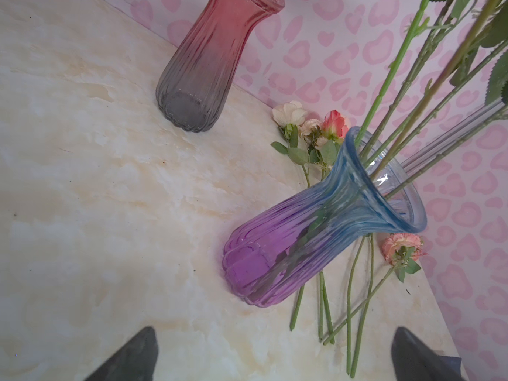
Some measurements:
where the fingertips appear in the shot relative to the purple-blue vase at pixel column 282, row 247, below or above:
below
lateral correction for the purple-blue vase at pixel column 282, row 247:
right
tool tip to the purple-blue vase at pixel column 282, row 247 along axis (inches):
6.0
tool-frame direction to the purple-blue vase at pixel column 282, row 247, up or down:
down
